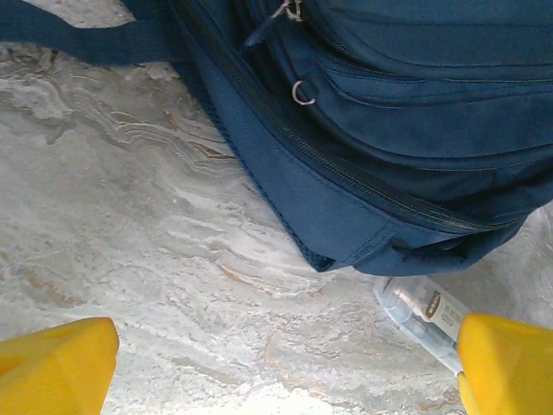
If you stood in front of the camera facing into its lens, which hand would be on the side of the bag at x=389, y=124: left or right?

Left

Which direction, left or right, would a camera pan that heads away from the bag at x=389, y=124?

Left

